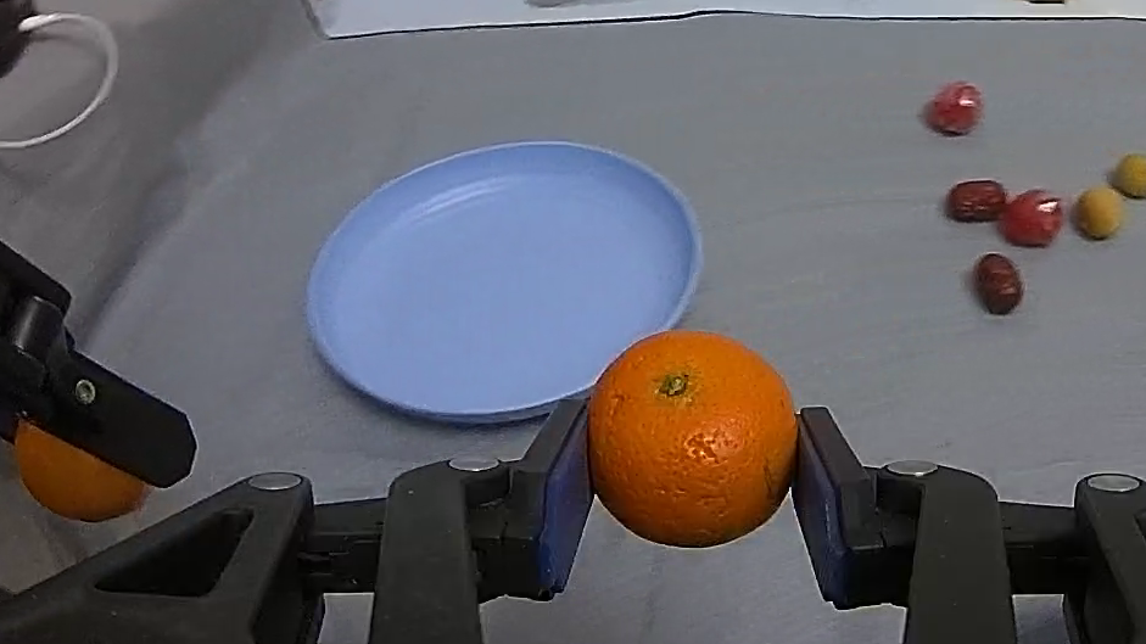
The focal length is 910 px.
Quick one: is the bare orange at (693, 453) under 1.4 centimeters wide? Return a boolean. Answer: False
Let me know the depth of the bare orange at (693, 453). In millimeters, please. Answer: It's about 124 millimeters away.
